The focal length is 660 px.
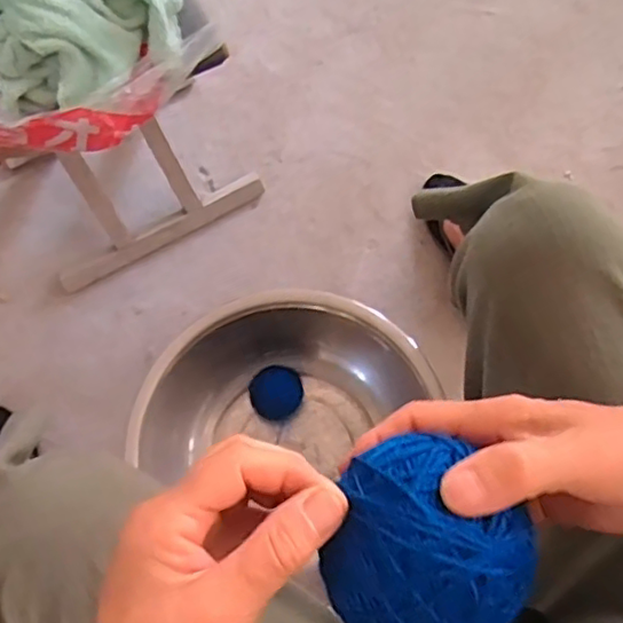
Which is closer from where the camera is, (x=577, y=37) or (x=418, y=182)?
(x=418, y=182)

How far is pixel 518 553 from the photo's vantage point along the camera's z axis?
249 millimetres

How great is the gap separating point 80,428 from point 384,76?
0.689m

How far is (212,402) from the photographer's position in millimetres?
782

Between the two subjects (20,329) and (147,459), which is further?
(20,329)

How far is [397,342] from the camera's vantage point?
0.733 metres

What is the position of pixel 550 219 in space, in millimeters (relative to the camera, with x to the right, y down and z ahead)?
(139, -54, 383)

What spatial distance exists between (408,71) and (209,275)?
47.4 centimetres

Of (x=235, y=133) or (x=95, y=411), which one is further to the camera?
(x=235, y=133)

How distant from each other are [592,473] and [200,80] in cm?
92.0

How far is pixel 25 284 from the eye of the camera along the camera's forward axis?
2.908 ft

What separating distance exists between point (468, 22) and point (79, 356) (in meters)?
0.811

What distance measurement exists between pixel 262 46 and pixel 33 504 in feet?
2.947

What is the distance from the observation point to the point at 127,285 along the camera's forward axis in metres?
0.887

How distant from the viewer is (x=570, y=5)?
1129 millimetres

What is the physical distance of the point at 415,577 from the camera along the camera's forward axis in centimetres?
23.5

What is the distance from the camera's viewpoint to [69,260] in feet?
2.921

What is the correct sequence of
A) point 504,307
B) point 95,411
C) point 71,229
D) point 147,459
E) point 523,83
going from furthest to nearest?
1. point 523,83
2. point 71,229
3. point 95,411
4. point 147,459
5. point 504,307

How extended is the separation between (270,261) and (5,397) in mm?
378

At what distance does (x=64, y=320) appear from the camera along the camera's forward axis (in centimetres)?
86.4

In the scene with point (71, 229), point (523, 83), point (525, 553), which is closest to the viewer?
point (525, 553)

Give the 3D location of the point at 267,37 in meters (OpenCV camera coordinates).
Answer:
(-0.072, -0.446, 1.074)

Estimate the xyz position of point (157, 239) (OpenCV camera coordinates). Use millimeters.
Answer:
(-208, -96, 890)
